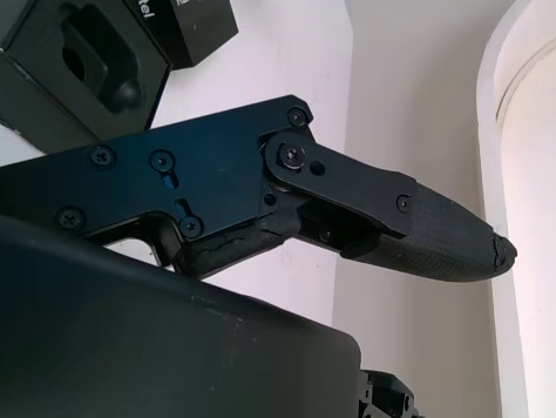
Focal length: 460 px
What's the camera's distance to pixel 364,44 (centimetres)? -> 134.3 centimetres
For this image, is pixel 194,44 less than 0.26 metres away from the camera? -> no
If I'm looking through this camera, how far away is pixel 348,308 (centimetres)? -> 107.0 centimetres
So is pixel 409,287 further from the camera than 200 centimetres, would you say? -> no
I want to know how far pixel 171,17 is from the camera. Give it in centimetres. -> 31.4 centimetres
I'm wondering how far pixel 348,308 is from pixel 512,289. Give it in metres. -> 0.403 metres
